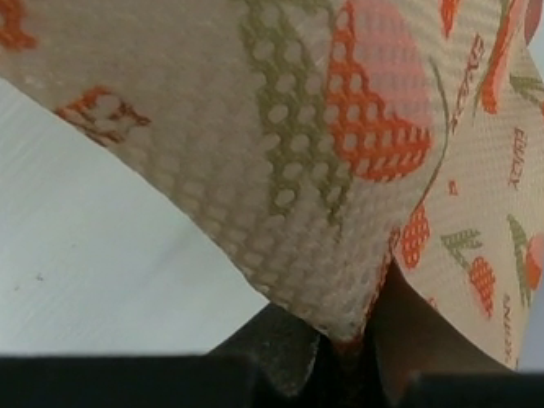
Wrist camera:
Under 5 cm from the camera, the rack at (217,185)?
rack not found
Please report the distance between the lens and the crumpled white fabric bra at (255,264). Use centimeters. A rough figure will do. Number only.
not found
